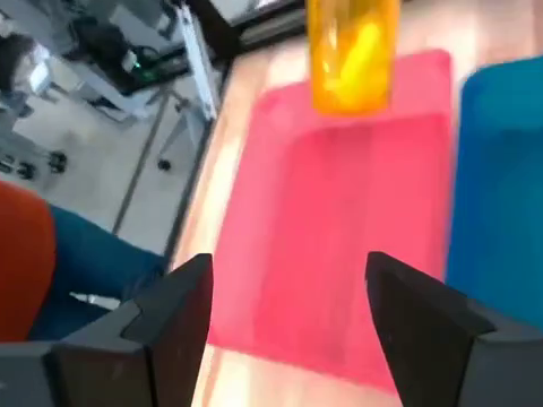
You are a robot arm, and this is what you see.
Please tell me the depth of pixel (16, 334) as seen from the camera. [mm]

I'd estimate 676 millimeters.

please estimate depth for pixel (0, 301)
[mm]

Approximately 643 millimeters.

What is the distance between the camera and pixel (3, 162)? [mm]

About 2572 millimeters from the camera.

Find the distance between pixel (146, 232) and the camera. [mm]

It's roughly 1879 millimeters from the lens.

Does the camera see pixel (425, 59) from a shorter distance than pixel (260, 157)? Reply YES or NO.

YES

please estimate depth for pixel (419, 158)
[mm]

The depth is 340 millimeters.

Measure the straight-line distance from pixel (0, 301) to pixel (260, 157). [mm]

approx 601 millimeters

